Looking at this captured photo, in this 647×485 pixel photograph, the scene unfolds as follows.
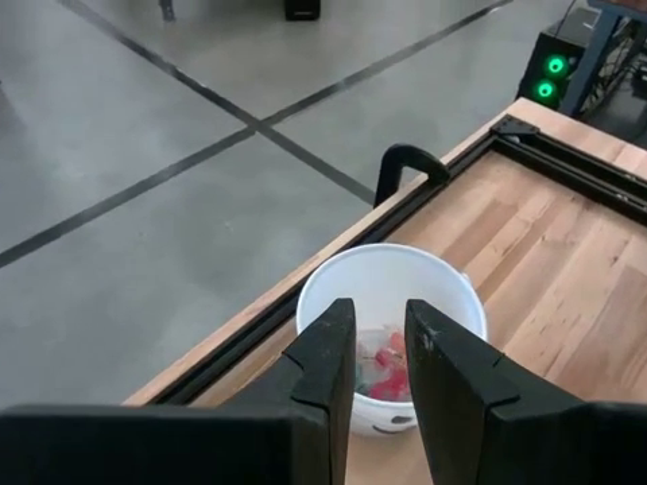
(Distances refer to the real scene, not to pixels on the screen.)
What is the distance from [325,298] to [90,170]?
6.447 ft

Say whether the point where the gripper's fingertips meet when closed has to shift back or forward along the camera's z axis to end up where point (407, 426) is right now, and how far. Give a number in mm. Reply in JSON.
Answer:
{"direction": "forward", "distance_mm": 246}

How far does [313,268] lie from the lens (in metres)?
0.50

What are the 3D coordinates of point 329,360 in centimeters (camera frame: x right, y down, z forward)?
(0.1, 1.9, 7.2)

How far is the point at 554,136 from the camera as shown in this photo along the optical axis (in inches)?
27.56

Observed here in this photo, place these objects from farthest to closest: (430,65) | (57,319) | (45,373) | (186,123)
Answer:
(430,65)
(186,123)
(57,319)
(45,373)

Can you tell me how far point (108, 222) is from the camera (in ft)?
5.82

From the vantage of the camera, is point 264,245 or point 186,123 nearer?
point 264,245

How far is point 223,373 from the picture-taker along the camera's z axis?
0.42 meters

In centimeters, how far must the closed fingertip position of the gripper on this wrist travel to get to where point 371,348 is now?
33.3

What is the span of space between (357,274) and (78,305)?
1.42m

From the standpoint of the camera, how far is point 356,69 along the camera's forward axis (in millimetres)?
2716

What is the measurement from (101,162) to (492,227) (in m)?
1.96

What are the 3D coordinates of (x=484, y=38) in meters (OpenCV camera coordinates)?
(1.154, -1.464, 3.069)

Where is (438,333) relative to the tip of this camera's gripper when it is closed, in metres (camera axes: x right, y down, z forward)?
(0.007, -0.002, -0.026)

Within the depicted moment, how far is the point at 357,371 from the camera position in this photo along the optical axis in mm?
415

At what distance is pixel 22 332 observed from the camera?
143.6 centimetres

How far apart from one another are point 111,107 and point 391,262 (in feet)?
7.93

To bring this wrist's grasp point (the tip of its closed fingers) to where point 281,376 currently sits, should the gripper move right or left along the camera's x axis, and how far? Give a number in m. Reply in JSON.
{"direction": "left", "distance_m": 0.022}

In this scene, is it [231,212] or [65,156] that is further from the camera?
[65,156]

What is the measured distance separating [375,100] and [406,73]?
0.40m

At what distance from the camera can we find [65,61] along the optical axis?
2684 mm

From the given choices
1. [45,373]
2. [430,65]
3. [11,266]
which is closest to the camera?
[45,373]

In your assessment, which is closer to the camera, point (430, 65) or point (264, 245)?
point (264, 245)

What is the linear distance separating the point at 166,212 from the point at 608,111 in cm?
223.6

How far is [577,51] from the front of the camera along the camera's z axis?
5.776 feet

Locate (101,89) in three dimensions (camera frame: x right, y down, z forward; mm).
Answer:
(-1231, -850, 2473)
